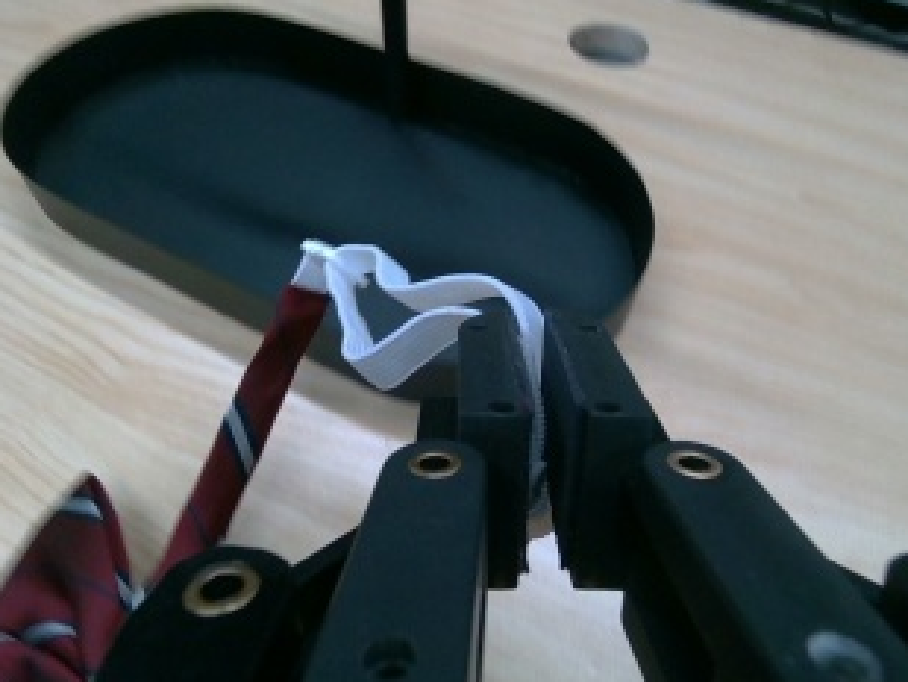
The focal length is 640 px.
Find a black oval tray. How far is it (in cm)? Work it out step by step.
Position in the image: (213, 139)
Edge pixels: (16, 91), (632, 288)
Size in pixels = sqrt((632 - 16)^2 + (288 - 91)^2) = 647 px
Actual size ≈ 29.1 cm
Depth = focal length * actual size / size in pixels = 640 * 29.1 / 647 = 28.8 cm
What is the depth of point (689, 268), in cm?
27.8
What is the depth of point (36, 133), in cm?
29.9
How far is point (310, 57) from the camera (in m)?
0.337
